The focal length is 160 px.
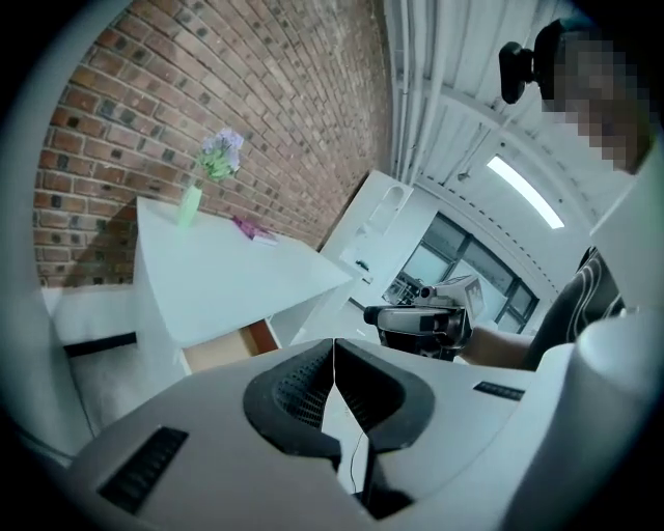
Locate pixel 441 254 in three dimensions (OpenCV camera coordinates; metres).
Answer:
(2.347, -0.167, 2.985)

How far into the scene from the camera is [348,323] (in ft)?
7.945

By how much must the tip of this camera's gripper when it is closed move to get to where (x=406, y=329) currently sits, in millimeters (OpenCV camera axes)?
(79, 26, 57)

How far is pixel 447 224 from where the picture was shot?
291.9 cm

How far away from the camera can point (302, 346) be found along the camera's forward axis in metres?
0.093

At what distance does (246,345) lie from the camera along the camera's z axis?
48.1cm

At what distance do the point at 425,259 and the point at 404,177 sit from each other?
1745 millimetres

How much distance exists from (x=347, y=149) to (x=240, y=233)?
1.206 meters

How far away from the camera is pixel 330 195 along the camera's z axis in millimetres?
1541

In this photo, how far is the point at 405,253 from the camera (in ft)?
9.621

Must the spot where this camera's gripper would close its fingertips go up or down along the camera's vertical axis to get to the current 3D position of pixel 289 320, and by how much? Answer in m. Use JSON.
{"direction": "down", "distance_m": 0.383}

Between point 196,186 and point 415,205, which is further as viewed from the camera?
point 415,205

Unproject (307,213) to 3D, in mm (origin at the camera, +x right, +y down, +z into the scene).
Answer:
(-232, -455, 1397)

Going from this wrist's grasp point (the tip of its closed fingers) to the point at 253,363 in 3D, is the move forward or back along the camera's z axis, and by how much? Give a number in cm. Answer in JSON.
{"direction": "back", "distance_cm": 4.3}

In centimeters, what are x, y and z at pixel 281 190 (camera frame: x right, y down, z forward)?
(-34.2, -48.4, 96.8)

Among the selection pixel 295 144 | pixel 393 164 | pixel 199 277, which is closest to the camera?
pixel 199 277

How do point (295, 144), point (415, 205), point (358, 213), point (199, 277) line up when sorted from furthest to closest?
point (415, 205) > point (358, 213) > point (295, 144) > point (199, 277)

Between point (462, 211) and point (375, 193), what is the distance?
7.235 feet

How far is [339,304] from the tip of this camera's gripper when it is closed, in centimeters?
194.6

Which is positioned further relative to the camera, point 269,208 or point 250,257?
point 269,208

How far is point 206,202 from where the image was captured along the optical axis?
59.7cm

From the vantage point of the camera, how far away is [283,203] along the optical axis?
106.6cm

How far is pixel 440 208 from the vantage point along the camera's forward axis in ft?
9.447

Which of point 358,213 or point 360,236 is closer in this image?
point 358,213

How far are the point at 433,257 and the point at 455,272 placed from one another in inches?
24.62

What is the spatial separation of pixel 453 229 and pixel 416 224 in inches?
38.54

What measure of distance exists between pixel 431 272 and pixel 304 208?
3013 mm
